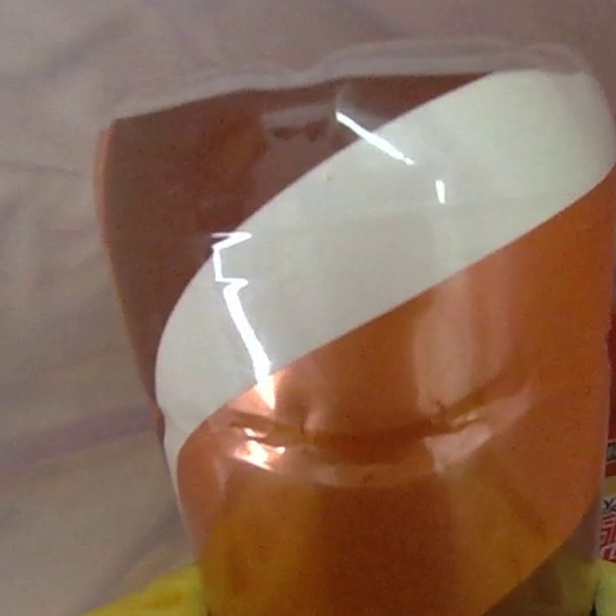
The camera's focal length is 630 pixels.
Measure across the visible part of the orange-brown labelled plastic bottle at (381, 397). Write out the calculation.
True span ≈ 4.9 cm
Opposite edges: (153, 397), (607, 397)
Span in the image = 607 − 153 = 454 px
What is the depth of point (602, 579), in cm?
8.3
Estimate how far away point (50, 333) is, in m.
0.303
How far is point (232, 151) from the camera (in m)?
0.057
